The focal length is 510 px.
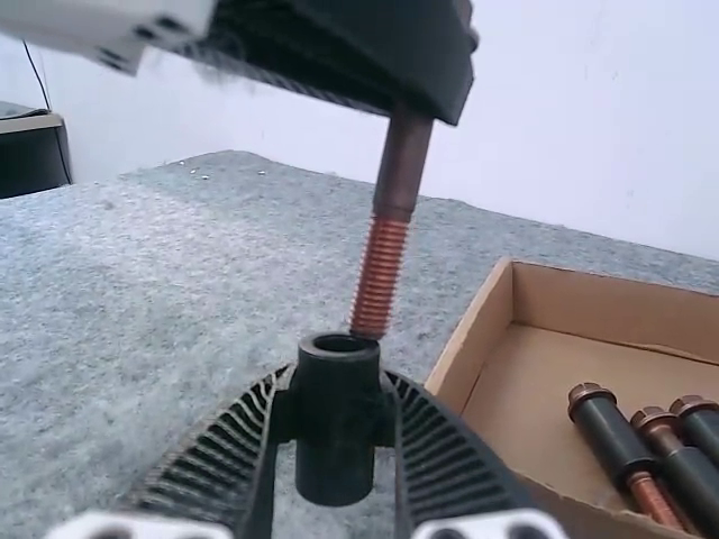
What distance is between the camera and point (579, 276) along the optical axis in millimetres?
281

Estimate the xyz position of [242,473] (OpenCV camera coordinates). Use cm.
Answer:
(-2.2, 3.5, 8.6)

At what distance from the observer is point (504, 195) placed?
0.496m

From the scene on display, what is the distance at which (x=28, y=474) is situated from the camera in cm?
20.3

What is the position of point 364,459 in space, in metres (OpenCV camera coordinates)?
(-0.001, 0.043, 0.115)

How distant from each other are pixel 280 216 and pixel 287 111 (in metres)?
0.217

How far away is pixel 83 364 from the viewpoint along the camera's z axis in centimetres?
27.1

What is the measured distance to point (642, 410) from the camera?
0.702 ft

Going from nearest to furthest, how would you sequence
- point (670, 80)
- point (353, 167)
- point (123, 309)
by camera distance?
point (123, 309)
point (670, 80)
point (353, 167)

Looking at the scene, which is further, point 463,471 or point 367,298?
point 367,298

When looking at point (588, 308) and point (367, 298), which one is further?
point (588, 308)

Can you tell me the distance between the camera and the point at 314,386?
0.361 feet

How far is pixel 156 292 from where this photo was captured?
1.126ft

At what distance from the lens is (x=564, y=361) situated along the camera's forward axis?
0.274 metres

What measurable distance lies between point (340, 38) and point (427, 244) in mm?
357

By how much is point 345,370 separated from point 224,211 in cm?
42.9

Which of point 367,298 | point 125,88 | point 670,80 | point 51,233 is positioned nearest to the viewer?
point 367,298

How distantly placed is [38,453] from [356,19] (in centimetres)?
22.7

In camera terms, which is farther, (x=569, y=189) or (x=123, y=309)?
(x=569, y=189)

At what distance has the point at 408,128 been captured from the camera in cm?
10.0

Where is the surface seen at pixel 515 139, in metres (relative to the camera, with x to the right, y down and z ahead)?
(0.134, -0.121, 0.470)

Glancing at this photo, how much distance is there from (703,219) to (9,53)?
120.4cm

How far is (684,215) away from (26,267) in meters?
0.510
